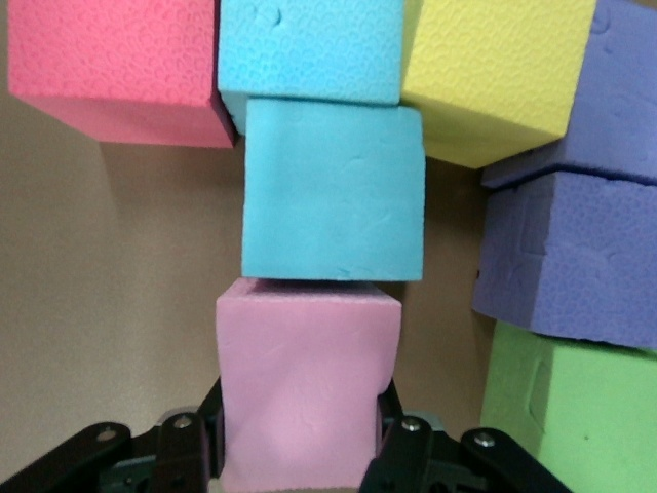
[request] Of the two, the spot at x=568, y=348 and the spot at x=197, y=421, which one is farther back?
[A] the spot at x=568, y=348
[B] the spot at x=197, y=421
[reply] A
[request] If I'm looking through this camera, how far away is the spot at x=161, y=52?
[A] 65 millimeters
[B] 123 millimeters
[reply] B
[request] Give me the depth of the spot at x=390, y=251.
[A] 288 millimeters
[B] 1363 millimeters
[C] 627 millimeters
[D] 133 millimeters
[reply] D
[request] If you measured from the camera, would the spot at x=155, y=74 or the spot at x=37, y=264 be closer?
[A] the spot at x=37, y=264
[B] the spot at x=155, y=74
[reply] B
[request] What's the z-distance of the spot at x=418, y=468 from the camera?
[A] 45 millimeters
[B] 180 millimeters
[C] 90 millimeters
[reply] C
